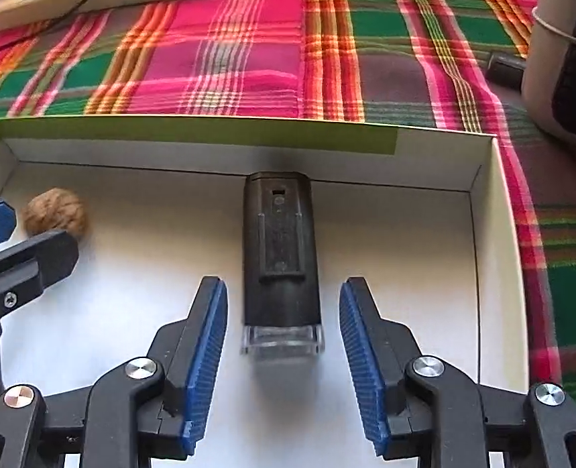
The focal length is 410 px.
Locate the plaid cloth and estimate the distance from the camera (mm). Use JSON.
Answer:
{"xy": [214, 57], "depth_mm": 225}

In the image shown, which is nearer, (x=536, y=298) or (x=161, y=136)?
(x=536, y=298)

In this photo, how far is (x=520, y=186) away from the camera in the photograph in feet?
0.539

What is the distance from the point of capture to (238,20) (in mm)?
249

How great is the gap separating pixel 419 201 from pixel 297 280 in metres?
0.066

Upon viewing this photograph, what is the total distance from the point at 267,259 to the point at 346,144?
0.053 metres

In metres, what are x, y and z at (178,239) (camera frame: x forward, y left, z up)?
(0.163, 0.044, -0.003)

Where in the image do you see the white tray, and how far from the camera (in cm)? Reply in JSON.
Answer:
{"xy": [483, 245], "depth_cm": 13.9}

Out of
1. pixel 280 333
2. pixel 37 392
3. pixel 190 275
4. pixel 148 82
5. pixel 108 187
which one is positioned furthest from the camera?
pixel 148 82

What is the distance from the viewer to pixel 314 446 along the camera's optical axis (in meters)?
0.121

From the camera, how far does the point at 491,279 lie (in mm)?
129

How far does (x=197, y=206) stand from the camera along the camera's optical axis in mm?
170

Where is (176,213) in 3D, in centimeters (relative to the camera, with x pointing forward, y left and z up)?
(16.9, 4.7, 0.8)

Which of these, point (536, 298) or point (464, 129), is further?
point (464, 129)

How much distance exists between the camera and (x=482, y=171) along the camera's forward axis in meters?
0.143

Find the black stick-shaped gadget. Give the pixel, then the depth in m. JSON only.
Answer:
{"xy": [278, 252], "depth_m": 0.133}

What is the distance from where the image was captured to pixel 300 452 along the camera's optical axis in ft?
0.396

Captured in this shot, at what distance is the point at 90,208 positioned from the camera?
174 millimetres

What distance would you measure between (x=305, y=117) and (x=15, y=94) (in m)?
0.213

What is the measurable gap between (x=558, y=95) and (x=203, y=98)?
6.96 inches
